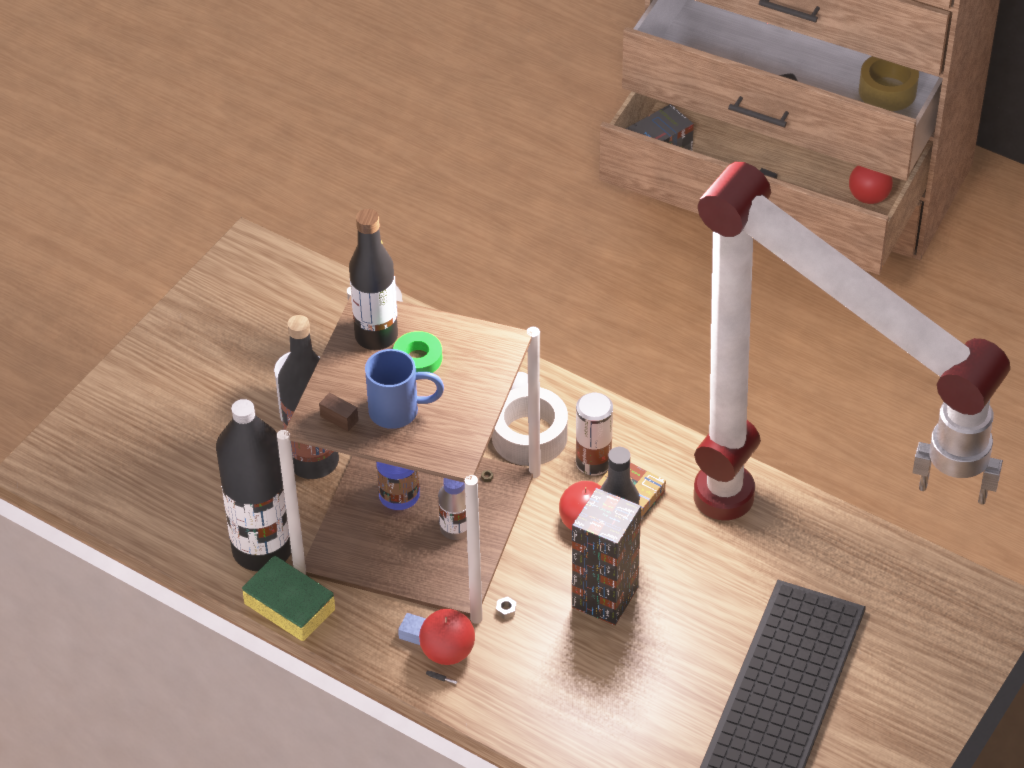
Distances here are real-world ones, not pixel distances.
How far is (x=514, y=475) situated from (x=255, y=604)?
43.4 centimetres

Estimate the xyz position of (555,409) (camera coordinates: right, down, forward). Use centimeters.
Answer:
(6.4, 3.8, 391.5)

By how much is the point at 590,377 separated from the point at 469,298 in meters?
0.30

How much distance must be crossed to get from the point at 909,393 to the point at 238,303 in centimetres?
135.8

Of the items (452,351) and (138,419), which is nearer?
(452,351)

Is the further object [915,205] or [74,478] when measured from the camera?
[915,205]

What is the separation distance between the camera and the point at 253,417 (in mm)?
3587

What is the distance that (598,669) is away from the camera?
367.0 cm

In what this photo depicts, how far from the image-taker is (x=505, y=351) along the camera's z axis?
11.938 feet

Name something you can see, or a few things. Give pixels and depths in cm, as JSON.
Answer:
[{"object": "block", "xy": [410, 628], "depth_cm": 369.4}, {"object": "can", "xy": [593, 433], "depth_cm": 381.5}]

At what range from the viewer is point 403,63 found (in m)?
5.43

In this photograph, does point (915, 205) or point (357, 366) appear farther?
point (915, 205)

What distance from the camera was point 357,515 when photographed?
12.598ft

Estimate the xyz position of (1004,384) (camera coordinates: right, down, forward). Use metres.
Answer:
(0.900, 0.001, 4.846)

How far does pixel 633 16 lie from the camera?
5.51 meters

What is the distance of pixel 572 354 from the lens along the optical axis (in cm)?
490.7

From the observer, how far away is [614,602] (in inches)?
144.78

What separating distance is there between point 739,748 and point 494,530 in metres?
0.50
